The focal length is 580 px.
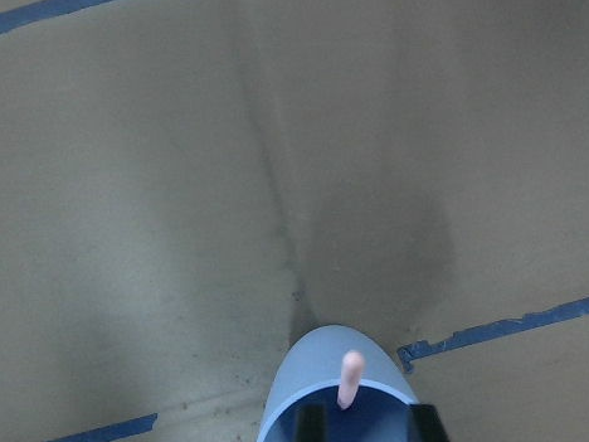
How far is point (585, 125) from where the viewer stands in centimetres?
31.4

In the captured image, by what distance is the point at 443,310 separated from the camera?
335mm

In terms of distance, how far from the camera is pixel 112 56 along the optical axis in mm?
316

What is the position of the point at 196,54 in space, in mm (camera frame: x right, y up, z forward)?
(-52, 89, 315)

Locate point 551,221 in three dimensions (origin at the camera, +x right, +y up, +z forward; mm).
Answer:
(147, 0, 324)

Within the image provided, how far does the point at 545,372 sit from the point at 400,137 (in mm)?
166

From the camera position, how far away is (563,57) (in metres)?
0.308

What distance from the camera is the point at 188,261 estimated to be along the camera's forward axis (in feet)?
1.099

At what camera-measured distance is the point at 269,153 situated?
32.3cm

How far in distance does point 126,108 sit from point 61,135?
0.128ft

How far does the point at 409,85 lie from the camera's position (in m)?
0.314

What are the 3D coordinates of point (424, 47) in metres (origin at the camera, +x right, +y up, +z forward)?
(0.070, 0.093, 0.310)

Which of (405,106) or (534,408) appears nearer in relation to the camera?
(405,106)

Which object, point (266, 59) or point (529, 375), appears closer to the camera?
point (266, 59)

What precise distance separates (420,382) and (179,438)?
15.0 centimetres

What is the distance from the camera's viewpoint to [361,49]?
1.021 ft

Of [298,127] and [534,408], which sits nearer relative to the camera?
[298,127]

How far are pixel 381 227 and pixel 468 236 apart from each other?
5.0 cm

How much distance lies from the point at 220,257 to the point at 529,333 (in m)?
0.186

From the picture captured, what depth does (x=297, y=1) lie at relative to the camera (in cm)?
30.8

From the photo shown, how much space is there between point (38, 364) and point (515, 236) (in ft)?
0.942
